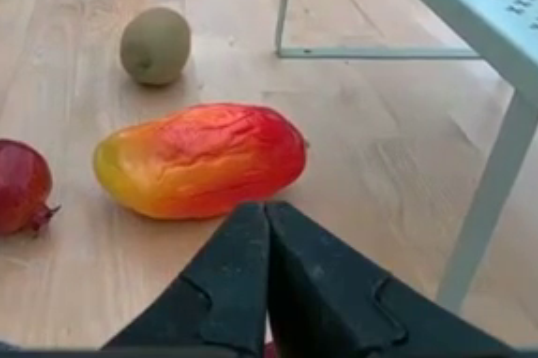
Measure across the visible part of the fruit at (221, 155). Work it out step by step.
Physical span ~ 11.4 cm
Edge pixels: (108, 192), (297, 131)
Apparent span = sqrt((297 - 108)**2 + (192 - 131)**2) = 199 px
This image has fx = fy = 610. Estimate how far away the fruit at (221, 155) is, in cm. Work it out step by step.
Depth = focal length * physical span / apparent span = 610 * 11.4 / 199 = 34.9 cm
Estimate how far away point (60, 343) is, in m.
0.272
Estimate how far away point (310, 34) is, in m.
0.570
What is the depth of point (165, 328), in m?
0.061
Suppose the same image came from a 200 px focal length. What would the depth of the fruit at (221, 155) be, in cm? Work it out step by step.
Depth = focal length * physical span / apparent span = 200 * 11.4 / 199 = 11.5 cm
